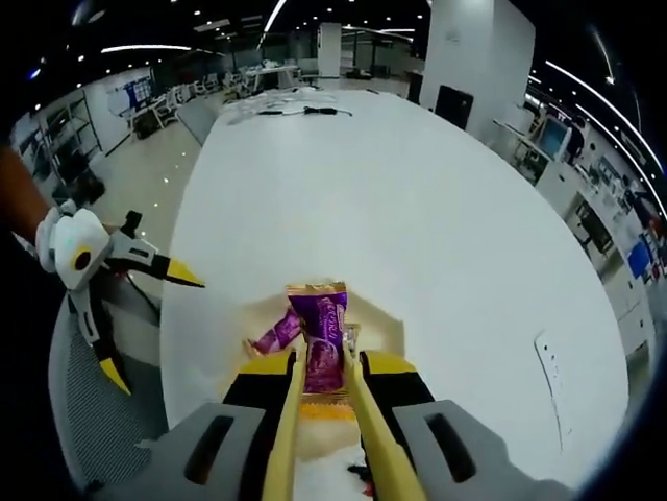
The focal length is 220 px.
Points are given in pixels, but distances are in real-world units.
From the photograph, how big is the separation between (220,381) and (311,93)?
138.1cm

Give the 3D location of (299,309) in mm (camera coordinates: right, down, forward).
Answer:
(-18, 33, 132)

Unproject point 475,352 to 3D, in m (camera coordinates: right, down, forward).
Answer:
(0.211, 0.139, 0.245)

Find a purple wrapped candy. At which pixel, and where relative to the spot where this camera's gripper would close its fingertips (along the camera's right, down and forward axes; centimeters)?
[322,332], offset (-1.5, -1.1, -0.4)

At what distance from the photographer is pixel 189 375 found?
219 millimetres

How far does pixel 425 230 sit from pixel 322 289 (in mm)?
319

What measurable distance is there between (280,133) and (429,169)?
0.494m

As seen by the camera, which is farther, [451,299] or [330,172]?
[330,172]

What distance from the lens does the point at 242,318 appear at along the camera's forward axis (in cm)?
24.8

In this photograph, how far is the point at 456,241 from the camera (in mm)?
372

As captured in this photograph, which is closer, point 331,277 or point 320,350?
point 320,350

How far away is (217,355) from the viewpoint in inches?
9.51

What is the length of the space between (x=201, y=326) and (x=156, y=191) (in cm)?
270.2

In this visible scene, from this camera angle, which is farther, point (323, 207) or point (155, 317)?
point (323, 207)

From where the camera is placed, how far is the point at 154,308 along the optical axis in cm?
26.8

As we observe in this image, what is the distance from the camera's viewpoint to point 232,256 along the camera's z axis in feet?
1.115

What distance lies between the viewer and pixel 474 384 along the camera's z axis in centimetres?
21.6

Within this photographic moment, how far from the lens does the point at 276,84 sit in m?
3.791
